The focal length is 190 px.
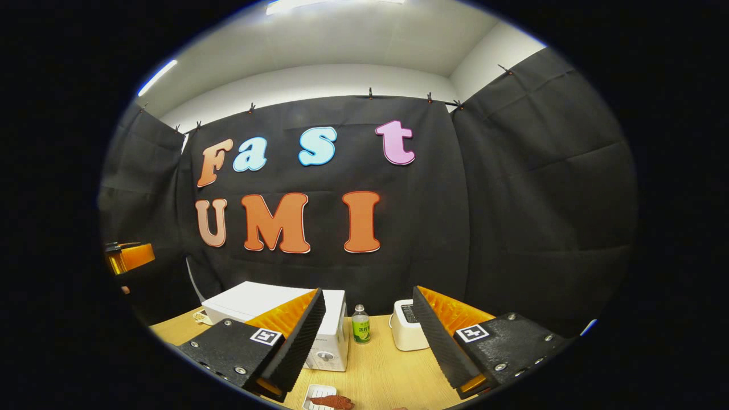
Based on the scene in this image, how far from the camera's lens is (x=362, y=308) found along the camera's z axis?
0.503 m

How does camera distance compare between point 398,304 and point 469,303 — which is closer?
point 398,304

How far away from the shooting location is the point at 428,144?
2.674ft

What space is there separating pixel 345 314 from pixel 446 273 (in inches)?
20.83

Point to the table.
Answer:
[387, 370]

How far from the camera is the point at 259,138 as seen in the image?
2.496 feet

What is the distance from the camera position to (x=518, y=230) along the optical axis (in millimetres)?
545

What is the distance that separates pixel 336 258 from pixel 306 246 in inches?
5.53

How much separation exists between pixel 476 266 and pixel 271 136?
1.260 metres

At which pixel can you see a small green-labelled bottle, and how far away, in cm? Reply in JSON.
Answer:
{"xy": [360, 326], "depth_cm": 47.7}

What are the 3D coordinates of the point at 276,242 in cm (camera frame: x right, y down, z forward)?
(-39.9, 16.9, 72.5)

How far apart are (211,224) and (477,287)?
140.3cm

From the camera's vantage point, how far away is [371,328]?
1.908ft

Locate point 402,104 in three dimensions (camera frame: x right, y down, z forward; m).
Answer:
(0.205, -0.665, 0.843)

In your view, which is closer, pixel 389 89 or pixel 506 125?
pixel 506 125

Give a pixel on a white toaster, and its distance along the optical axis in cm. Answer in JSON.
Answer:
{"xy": [409, 333], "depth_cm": 38.9}

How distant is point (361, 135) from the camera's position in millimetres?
796

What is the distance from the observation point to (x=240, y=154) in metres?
0.742

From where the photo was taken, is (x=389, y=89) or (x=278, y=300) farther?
(x=389, y=89)

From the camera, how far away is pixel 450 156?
82.5 cm

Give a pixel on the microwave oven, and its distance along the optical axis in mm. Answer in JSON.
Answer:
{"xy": [333, 336], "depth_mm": 291}
